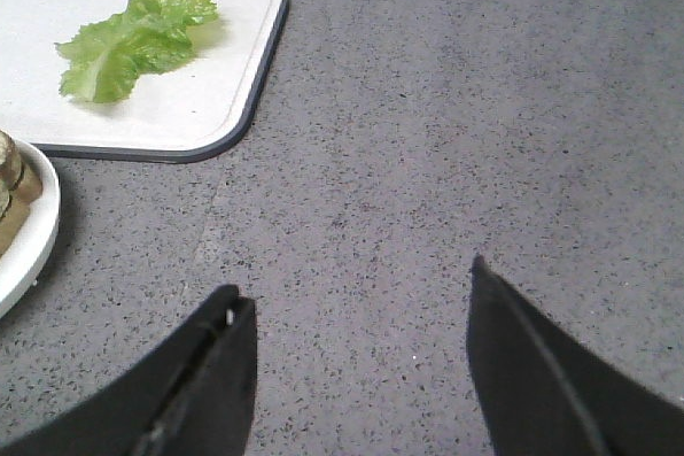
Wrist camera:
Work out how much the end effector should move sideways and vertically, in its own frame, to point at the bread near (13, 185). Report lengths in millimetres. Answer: 208 millimetres to the left, 61 millimetres down
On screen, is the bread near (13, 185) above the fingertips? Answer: yes
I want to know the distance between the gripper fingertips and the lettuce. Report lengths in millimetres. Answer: around 408 millimetres
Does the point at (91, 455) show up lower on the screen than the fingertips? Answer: yes
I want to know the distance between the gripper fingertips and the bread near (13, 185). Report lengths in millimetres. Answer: around 310 millimetres
